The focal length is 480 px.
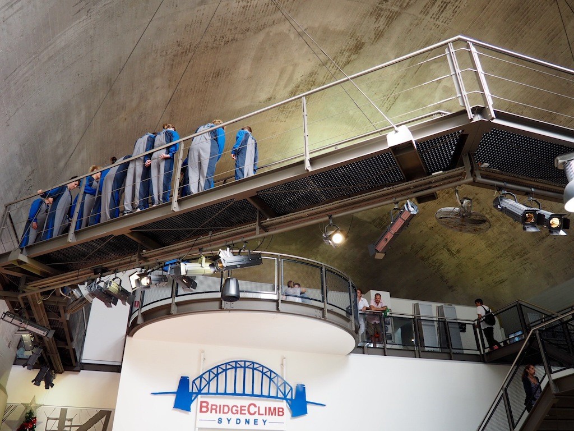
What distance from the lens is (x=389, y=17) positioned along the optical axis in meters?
10.8

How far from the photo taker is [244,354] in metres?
10.3

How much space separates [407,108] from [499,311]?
574 centimetres

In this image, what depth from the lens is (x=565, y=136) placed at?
5.82m

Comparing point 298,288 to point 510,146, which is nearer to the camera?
point 510,146

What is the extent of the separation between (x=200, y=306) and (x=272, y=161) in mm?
6163

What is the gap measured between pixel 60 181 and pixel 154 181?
4.02 m

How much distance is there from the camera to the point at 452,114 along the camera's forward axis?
5598 millimetres

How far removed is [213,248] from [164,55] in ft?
15.6

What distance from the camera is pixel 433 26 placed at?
11.0m

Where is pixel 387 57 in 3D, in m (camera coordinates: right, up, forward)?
(2.42, 3.79, 11.62)

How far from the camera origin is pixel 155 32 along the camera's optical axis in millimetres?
9875

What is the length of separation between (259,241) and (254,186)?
30.1 ft

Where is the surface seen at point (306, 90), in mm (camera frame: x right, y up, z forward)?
(485, 3128, 12125)

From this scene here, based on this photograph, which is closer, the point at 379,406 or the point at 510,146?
the point at 510,146

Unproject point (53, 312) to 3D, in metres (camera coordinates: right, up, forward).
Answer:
(-4.96, -2.07, 10.28)

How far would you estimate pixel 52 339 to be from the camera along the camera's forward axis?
10734 mm

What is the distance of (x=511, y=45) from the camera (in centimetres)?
1108

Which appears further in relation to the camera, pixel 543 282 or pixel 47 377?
pixel 543 282

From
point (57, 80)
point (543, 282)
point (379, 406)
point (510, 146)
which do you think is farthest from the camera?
point (543, 282)

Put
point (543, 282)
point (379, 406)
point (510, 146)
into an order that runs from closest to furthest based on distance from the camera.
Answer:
point (510, 146) → point (379, 406) → point (543, 282)

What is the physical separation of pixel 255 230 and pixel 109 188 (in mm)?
2673

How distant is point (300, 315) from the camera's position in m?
8.95
